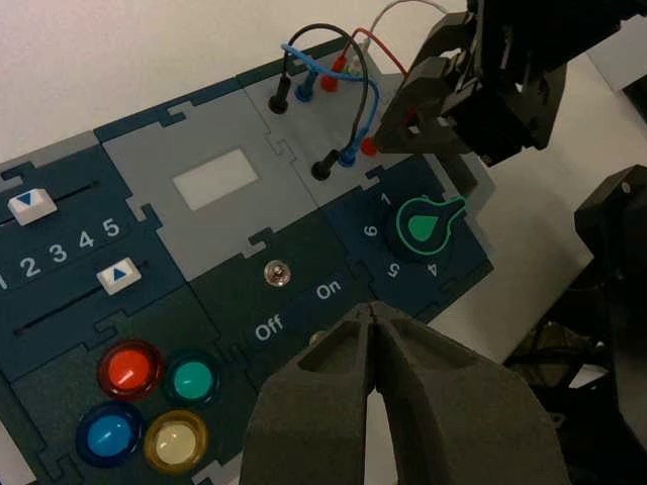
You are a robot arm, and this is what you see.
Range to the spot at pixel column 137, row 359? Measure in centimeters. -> 24.4 cm
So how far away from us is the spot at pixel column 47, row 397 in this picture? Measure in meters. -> 0.233 m
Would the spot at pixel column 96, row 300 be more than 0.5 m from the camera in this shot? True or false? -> false
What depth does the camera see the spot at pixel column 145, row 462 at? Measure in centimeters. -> 23.8 cm
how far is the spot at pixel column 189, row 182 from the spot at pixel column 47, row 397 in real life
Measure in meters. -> 0.143 m
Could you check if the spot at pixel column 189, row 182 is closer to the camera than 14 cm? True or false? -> false
